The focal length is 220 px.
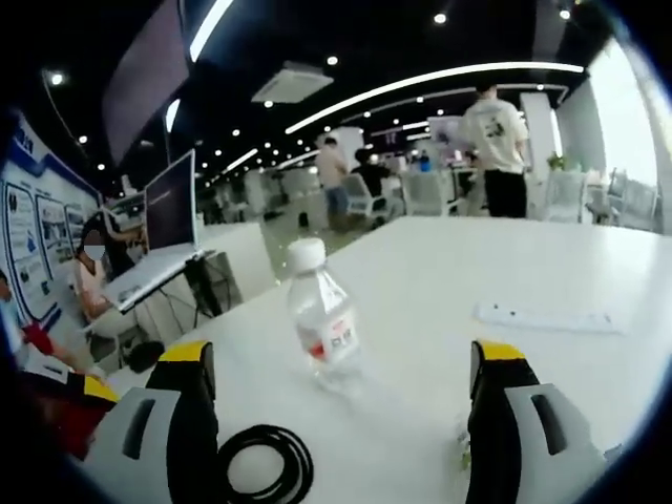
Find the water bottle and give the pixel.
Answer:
[323, 323]

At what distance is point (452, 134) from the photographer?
2453mm

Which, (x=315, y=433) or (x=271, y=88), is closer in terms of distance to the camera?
(x=315, y=433)

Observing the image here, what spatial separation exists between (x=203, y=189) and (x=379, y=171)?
140.60 inches

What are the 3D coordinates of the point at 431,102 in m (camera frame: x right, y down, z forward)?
(2.109, -3.386, 4.068)

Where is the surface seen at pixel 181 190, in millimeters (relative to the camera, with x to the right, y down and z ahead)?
(-391, -141, 434)

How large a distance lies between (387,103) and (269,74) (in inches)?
114.67

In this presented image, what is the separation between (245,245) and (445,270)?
1.663m

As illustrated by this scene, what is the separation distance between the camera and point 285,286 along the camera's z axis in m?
0.529

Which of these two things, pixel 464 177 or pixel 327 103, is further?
pixel 327 103

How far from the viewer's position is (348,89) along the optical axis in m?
3.221

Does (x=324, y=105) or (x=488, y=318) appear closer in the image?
(x=488, y=318)

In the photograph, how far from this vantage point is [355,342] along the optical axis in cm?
21.1

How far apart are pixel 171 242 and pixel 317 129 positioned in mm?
4700

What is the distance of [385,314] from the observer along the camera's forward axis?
348 mm

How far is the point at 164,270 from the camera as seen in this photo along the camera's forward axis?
0.356 meters

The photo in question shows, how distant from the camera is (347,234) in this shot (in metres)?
3.370

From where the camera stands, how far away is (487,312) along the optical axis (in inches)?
11.00
